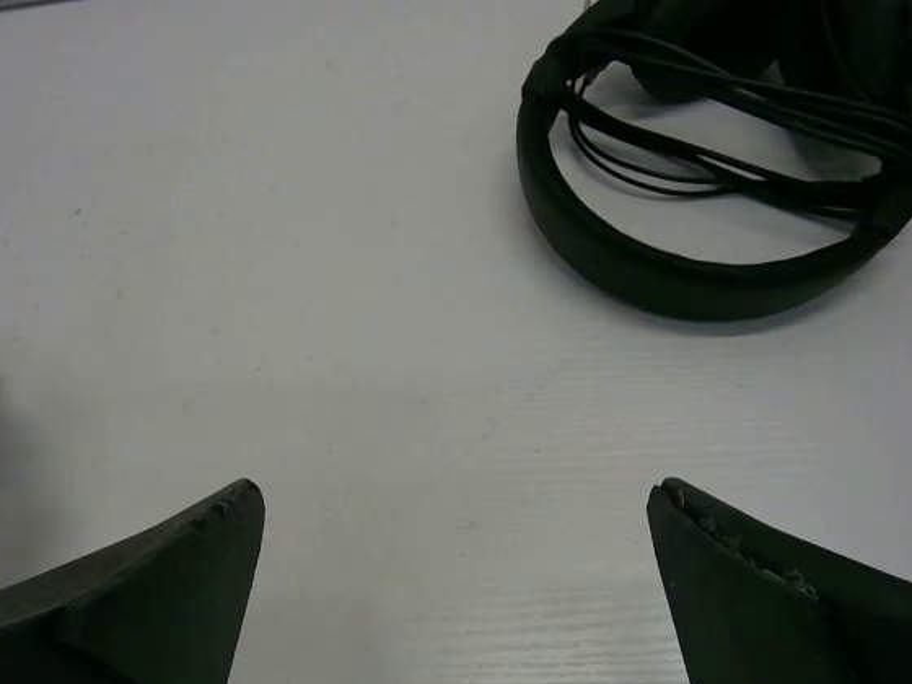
Say the earcup located at (733,33) is blown rightward. Does it drift toward the middle or the edge of the image?
Answer:
the edge
Moving sideways at a steady speed, the headphones located at (863,64) would exit the picture quickest by heading which way, right or left?
Answer:
right
